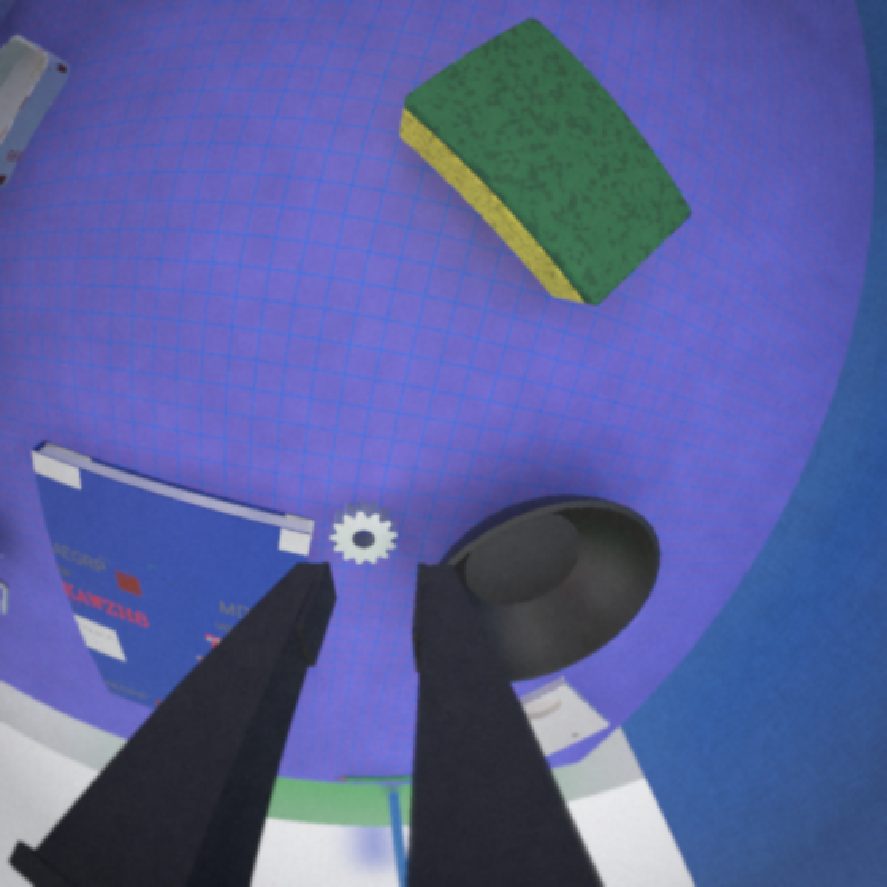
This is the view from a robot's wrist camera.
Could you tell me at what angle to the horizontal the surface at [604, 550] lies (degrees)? 45
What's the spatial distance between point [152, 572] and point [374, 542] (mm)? 117
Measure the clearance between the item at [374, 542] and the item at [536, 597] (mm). 20
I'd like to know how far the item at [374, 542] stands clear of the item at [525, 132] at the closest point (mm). 110
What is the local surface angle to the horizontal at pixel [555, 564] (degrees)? 0
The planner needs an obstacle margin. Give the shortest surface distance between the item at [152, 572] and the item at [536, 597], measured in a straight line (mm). 52
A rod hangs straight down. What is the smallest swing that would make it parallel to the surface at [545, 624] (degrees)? 41
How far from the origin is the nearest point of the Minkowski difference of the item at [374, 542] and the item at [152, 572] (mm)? 8
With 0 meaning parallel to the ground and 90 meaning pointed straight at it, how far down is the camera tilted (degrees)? 64
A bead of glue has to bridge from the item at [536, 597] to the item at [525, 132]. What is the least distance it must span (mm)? 68
